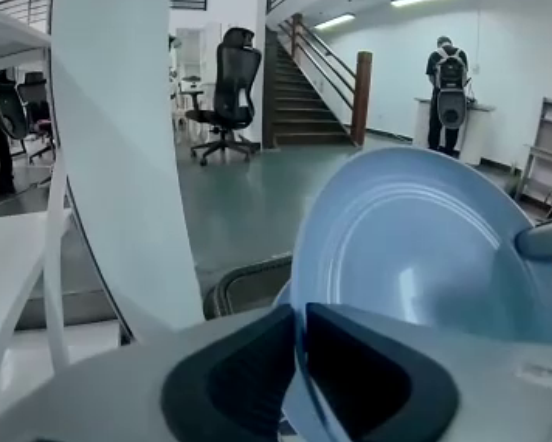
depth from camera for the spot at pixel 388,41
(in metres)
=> 3.18
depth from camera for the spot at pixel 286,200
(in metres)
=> 1.44
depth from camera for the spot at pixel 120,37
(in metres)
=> 0.30
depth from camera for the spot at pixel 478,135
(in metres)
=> 2.10
